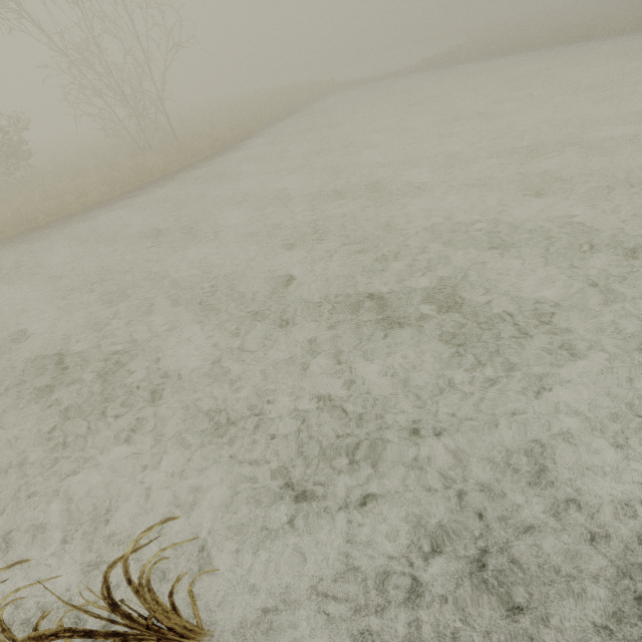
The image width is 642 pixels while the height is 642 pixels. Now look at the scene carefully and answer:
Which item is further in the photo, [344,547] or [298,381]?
[298,381]

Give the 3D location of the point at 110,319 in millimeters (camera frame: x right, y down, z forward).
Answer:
(-4046, -29, 6180)

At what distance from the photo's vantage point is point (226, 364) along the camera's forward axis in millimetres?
4656

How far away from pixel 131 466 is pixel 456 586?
3.44 metres

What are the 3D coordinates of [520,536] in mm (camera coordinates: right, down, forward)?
(1580, 1707, 2547)

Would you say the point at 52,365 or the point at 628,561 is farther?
the point at 52,365

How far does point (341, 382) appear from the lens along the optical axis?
402 cm

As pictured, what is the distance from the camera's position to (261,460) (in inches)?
135

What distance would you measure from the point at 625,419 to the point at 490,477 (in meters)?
1.46

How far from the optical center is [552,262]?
16.5 feet

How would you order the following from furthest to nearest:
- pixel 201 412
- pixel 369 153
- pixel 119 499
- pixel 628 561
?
pixel 369 153, pixel 201 412, pixel 119 499, pixel 628 561

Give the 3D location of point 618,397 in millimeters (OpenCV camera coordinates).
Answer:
(2997, 773, 3234)

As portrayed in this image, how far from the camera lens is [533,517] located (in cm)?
262

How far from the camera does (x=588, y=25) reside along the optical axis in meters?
22.8

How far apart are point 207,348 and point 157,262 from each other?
3946 mm

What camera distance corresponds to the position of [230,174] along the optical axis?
12695 millimetres

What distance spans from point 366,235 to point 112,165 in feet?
51.6

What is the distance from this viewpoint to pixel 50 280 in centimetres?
810

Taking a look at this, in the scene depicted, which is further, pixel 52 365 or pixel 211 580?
pixel 52 365

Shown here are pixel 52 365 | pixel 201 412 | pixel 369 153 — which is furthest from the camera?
pixel 369 153

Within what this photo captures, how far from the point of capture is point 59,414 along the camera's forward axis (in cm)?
452

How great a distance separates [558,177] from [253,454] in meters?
8.65
